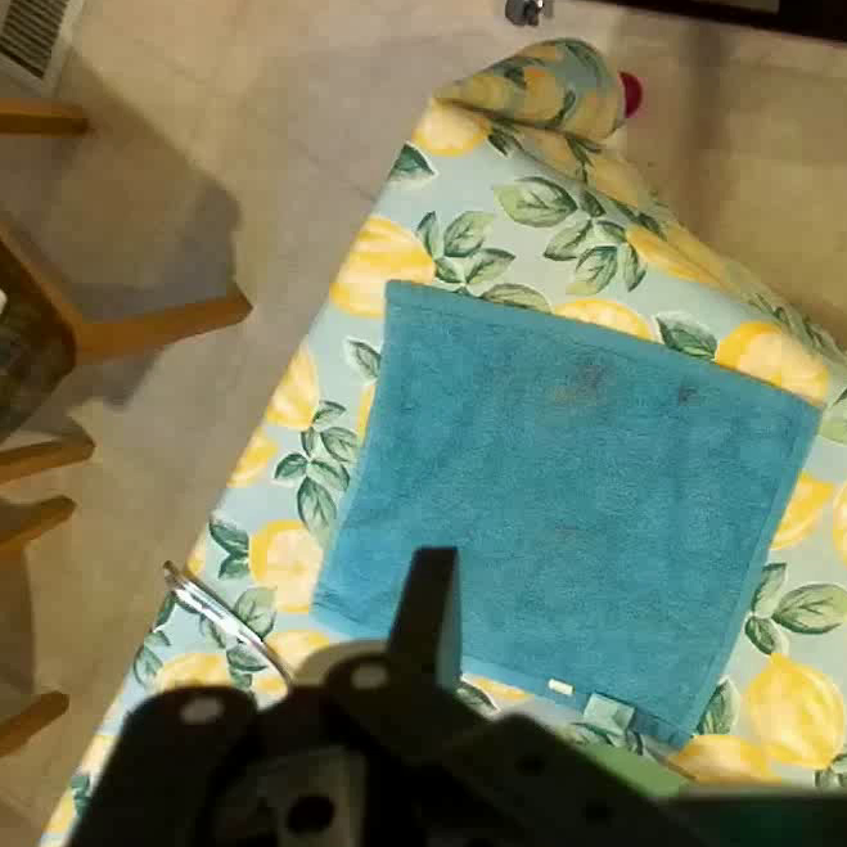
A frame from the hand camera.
<question>The soft teal-blue terry towel width, in millimeters? Leave out the unit.</question>
<answer>299</answer>
<question>Distance of the soft teal-blue terry towel from the lens, in millimeters? Leave out the unit.</question>
<answer>659</answer>
